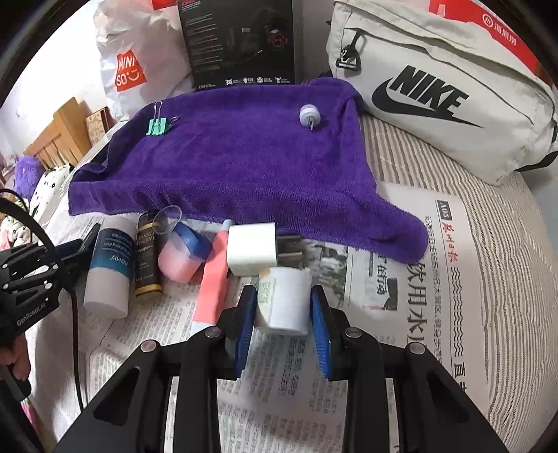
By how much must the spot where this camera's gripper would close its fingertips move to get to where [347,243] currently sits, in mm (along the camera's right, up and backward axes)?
(42, 32, -12)

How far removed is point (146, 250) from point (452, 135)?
335mm

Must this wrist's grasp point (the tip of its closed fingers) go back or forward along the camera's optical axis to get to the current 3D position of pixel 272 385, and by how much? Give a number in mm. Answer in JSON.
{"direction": "back", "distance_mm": 33}

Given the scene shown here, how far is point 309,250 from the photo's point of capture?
14.5 centimetres

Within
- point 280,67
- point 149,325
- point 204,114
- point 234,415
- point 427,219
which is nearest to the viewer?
point 234,415

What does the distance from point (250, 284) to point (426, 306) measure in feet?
0.39

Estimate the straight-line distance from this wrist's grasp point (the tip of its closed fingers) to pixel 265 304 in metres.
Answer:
0.03

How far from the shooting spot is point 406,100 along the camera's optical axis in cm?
18.8

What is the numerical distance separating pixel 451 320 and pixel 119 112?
2.081 ft

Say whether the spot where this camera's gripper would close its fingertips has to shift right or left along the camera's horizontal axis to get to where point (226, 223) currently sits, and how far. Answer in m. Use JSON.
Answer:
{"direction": "left", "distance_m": 0.042}

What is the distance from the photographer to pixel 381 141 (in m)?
0.22

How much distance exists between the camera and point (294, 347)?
0.11m

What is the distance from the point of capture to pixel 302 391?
0.09 m

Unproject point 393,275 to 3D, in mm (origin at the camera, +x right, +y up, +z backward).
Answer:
(74, -26, -129)

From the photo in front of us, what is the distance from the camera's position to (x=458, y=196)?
166 mm

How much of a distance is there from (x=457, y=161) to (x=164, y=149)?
0.37 meters

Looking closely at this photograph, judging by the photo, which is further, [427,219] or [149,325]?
[427,219]

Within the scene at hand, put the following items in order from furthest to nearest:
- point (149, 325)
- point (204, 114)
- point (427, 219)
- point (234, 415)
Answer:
point (204, 114)
point (427, 219)
point (149, 325)
point (234, 415)

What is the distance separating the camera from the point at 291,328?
9.1 cm

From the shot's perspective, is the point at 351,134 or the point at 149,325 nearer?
the point at 149,325

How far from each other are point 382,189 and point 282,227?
9.6 cm

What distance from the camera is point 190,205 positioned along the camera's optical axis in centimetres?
14.7

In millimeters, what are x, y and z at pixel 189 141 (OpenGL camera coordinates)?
(-115, 118, -227)

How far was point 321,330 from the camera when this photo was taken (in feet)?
0.25

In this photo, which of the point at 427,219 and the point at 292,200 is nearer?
the point at 292,200

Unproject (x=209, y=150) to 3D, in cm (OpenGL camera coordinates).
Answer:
(-8.0, 9.5, -21.1)

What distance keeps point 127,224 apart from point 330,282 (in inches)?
6.25
